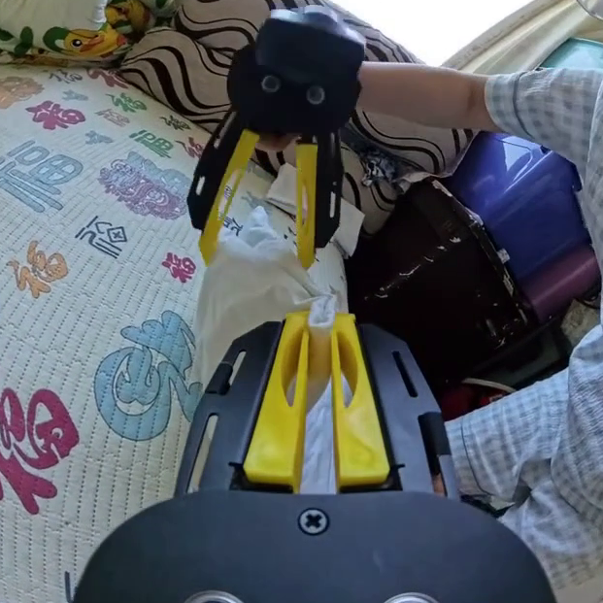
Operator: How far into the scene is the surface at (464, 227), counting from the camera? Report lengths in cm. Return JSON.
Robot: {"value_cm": 57.3}
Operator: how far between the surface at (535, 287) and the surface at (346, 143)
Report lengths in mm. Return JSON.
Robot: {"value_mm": 812}
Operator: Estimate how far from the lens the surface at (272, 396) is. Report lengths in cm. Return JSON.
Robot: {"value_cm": 8.1}
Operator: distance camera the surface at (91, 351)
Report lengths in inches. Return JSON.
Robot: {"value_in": 8.4}
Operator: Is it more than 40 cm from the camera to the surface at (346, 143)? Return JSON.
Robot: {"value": true}
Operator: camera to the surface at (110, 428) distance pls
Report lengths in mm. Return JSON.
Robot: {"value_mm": 188}
